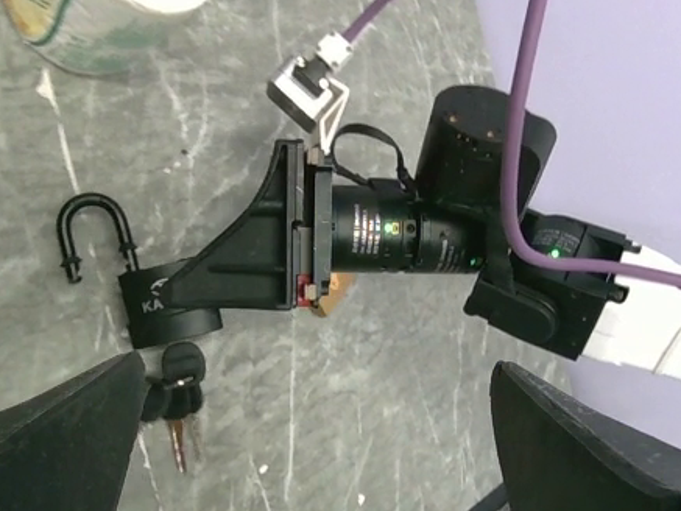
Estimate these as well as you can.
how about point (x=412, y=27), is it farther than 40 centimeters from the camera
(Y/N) Y.
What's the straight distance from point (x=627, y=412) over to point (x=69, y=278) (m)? 0.742 meters.
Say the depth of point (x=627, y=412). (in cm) 81.8 centimeters.
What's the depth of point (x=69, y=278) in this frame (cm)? 37.1 centimeters.
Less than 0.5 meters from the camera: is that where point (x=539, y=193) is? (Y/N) N.
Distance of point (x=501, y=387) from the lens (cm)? 13.7 centimeters.
